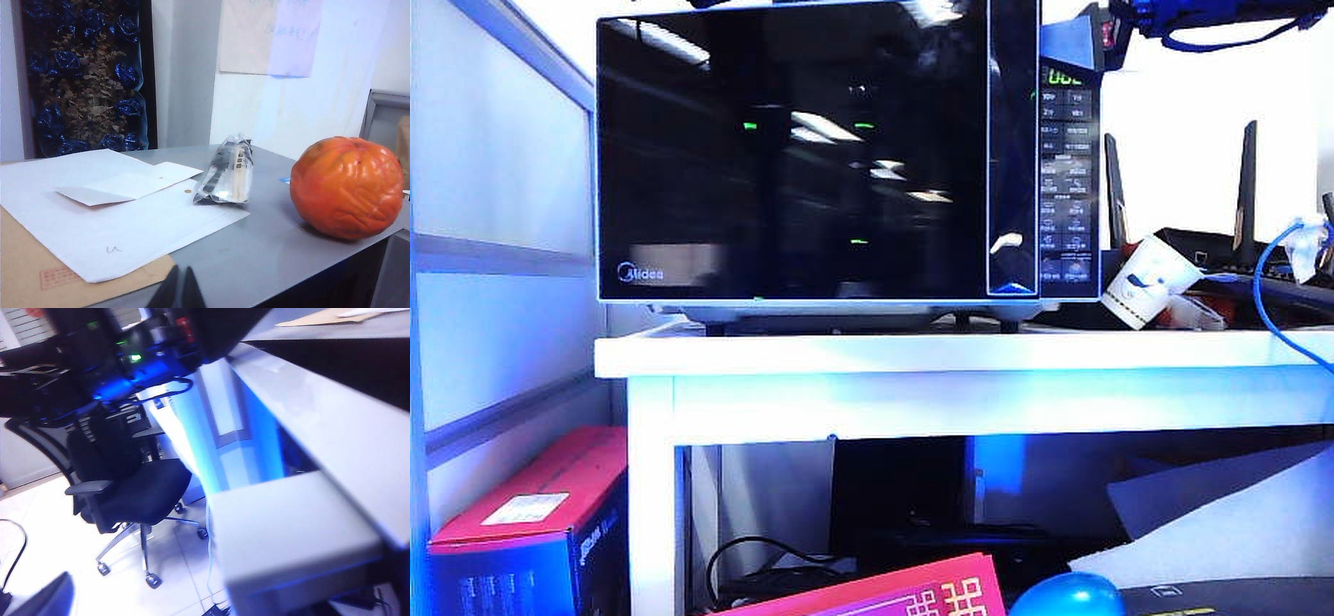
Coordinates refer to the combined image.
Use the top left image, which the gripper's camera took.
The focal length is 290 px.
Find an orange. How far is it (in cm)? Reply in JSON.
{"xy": [347, 187], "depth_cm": 18.8}
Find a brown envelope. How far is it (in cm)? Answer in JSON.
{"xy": [38, 269], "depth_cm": 15.1}
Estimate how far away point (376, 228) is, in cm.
19.4
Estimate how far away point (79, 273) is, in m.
0.151
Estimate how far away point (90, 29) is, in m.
0.521
